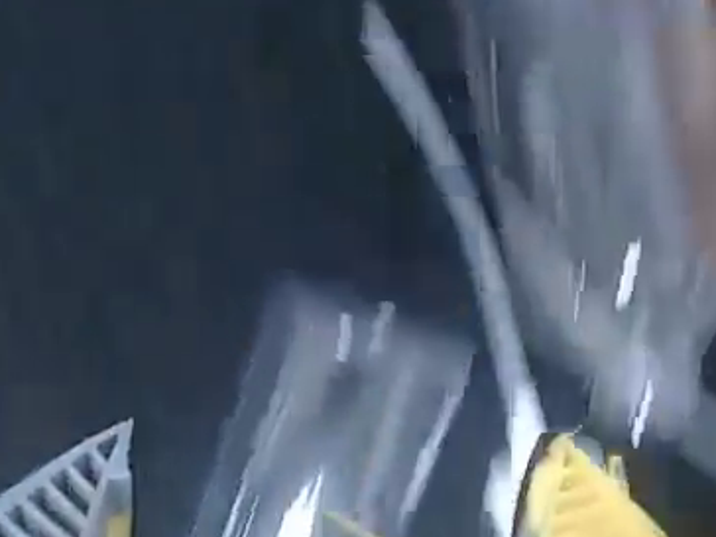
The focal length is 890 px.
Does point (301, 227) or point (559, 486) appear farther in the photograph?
point (301, 227)

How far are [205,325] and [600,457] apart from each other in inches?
3.69

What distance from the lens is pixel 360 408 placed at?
0.675ft

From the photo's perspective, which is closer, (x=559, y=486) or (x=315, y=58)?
(x=559, y=486)

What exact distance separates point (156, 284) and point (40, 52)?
60mm

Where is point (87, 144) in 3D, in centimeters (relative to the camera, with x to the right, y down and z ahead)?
(-6.2, -2.9, 20.2)

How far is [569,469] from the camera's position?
0.12 m

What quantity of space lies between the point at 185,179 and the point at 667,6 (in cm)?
10.3

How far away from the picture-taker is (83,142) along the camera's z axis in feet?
0.66

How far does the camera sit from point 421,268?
8.02 inches

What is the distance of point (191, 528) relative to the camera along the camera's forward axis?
0.679ft

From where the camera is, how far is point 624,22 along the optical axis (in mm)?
181

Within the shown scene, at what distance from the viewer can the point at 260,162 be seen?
0.664 ft

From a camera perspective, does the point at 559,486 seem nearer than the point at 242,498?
Yes

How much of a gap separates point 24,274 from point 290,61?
79mm

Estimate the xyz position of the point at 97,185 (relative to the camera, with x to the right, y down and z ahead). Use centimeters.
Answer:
(-6.0, -1.9, 20.2)

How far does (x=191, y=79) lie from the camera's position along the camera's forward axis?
0.663ft

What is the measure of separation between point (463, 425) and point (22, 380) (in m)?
0.10

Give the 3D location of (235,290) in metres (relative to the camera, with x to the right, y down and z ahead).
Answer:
(-0.028, 0.005, 0.204)

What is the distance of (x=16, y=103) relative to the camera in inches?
7.95

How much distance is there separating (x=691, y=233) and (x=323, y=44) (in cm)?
8.5
